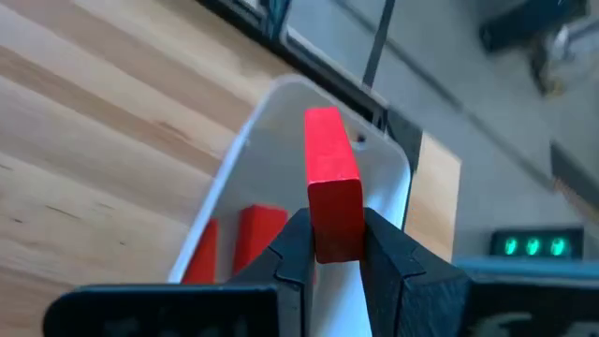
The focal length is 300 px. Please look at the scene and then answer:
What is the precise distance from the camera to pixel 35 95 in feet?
0.663

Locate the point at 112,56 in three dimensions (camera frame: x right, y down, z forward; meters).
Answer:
(-0.150, -0.087, 0.232)

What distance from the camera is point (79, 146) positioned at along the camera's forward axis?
209 millimetres

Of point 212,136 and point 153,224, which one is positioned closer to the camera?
point 153,224

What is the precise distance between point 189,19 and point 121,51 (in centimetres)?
6.9

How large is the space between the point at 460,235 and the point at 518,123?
54.94 inches

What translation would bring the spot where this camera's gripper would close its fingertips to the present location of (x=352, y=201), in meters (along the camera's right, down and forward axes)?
(0.002, -0.009, -0.025)

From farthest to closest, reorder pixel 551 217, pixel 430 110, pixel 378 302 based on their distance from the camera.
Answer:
pixel 551 217 → pixel 430 110 → pixel 378 302

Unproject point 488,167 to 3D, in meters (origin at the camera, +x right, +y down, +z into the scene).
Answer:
(1.310, -0.014, 2.172)

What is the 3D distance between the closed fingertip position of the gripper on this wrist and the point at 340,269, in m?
0.184

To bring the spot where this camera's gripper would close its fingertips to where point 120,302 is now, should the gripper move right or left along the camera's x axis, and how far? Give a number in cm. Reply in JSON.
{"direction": "left", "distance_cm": 3.2}

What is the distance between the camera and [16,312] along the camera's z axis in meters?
0.176

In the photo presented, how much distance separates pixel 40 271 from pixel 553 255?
6.979ft

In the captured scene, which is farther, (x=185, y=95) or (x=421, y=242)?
(x=421, y=242)

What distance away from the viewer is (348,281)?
26.2 cm

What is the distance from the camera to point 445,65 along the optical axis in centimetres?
216.8

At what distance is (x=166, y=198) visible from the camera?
0.231 meters

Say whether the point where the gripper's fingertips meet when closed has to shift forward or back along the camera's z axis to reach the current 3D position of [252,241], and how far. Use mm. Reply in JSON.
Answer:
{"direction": "forward", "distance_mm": 118}

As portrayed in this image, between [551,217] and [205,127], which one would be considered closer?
[205,127]

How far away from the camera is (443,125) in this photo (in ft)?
6.514

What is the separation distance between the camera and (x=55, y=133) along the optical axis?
0.667 ft

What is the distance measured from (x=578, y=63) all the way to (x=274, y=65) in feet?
13.558

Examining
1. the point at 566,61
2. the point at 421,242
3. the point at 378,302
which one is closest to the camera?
the point at 378,302

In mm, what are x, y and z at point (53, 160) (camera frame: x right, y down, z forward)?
(-168, -6, 200)

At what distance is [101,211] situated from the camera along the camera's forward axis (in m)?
0.208

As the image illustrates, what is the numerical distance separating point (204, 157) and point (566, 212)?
11.492ft

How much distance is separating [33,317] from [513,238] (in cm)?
227.9
